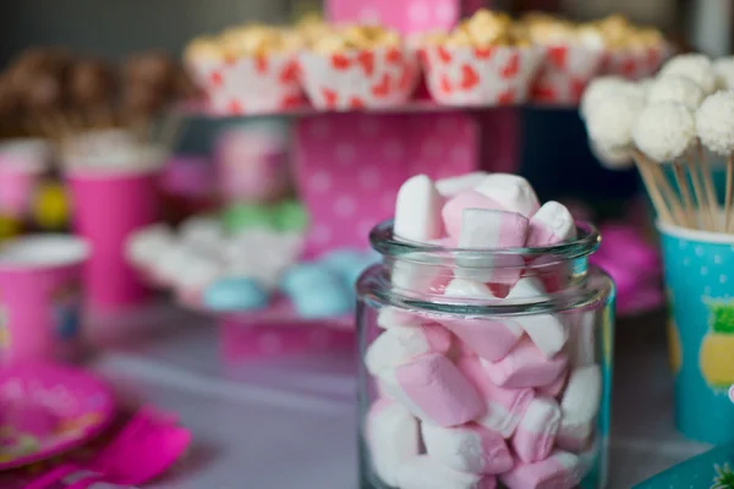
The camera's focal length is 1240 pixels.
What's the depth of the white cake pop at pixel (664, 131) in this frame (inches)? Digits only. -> 20.1
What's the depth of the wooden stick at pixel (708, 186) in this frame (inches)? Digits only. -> 21.3
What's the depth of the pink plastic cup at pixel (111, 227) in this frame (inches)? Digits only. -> 31.5
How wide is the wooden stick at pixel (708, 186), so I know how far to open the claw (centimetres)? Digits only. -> 0.4
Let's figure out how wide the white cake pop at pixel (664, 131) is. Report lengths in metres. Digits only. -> 0.026
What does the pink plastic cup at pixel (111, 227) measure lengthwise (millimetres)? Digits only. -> 93
